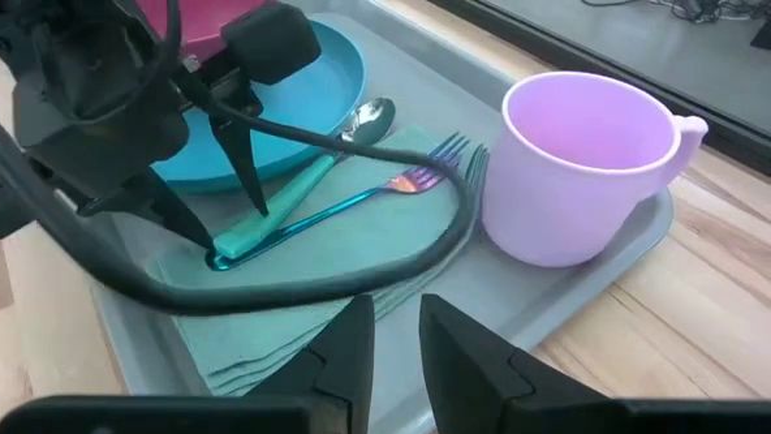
[request] Would nudging the teal-handled spoon at pixel (327, 164) leftward in the camera's view give it more room from the pink cup at pixel (589, 155)?
[reply] yes
[request] Suppose the teal-handled spoon at pixel (327, 164) and the pink cup at pixel (589, 155) swapped positions. From the camera's view, which side of the pink cup at pixel (589, 155) would the teal-handled spoon at pixel (327, 164) sit on, left or right?
[reply] right
